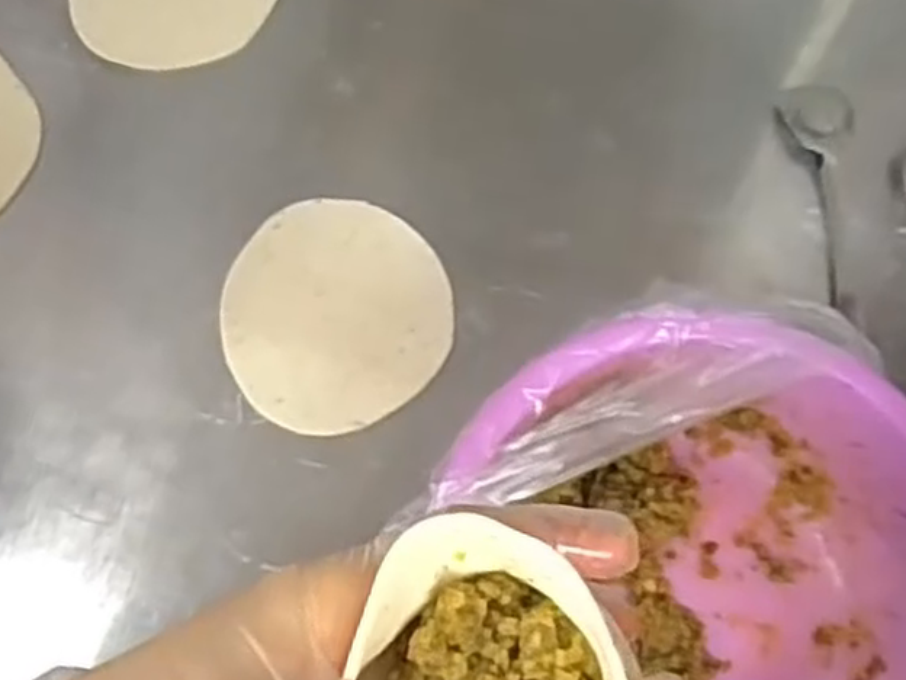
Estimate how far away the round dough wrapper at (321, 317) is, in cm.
61.7
